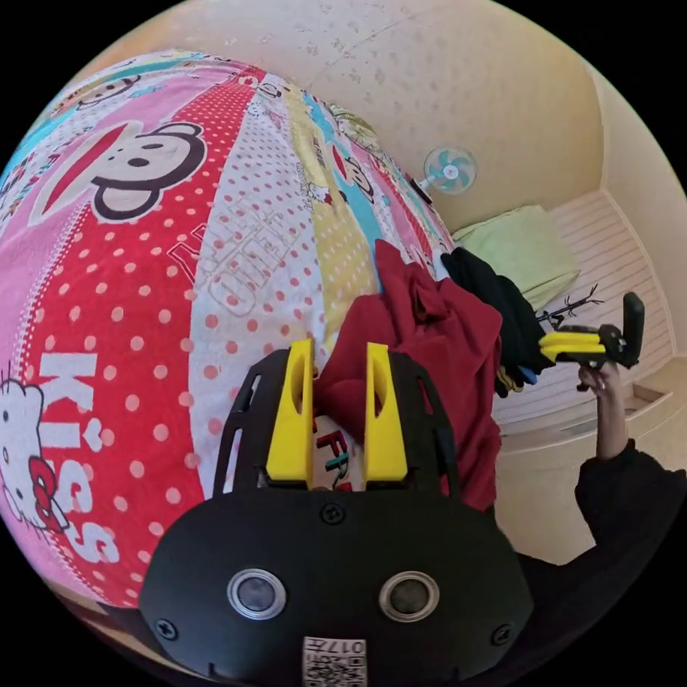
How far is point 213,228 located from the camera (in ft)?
0.470

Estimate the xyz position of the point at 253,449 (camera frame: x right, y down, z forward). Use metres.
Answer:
(-0.032, 0.037, 0.066)

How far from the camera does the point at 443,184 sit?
1.202m

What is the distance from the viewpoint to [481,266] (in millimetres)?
538

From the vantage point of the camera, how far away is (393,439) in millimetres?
71

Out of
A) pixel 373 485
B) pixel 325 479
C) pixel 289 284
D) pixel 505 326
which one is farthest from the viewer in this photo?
pixel 505 326

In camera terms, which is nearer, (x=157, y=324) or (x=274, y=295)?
(x=157, y=324)

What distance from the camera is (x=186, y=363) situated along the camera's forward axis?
10.1cm

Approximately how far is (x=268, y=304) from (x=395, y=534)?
0.522 ft

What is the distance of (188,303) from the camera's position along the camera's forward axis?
11.3 centimetres

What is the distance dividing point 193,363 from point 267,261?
0.109m

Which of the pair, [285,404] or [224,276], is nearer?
[285,404]

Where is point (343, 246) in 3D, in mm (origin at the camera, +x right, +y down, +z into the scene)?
(1, -132, 272)

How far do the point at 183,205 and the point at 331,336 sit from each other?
181 mm

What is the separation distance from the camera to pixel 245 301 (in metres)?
0.144

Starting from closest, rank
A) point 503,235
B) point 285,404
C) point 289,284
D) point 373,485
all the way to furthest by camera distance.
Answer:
point 373,485, point 285,404, point 289,284, point 503,235

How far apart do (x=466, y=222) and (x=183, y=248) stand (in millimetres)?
2694

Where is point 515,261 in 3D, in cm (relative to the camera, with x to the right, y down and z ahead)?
(180.1, -87.3, 169.3)

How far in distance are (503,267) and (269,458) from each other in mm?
2551

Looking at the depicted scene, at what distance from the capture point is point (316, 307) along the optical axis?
0.634 feet

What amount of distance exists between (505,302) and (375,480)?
690 millimetres

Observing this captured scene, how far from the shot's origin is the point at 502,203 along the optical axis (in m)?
1.611

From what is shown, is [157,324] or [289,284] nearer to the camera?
[157,324]
